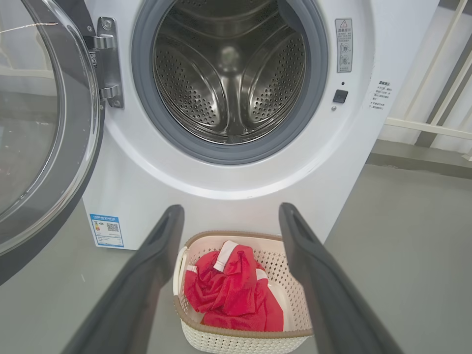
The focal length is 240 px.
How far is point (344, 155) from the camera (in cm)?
48.7
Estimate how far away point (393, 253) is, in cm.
76.1
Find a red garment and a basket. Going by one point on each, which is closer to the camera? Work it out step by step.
Red garment: pixel (227, 291), depth: about 45.9 cm
Basket: pixel (212, 339), depth: about 38.9 cm
Depths: 38.9 < 45.9
Closer: basket
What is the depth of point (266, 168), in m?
0.527
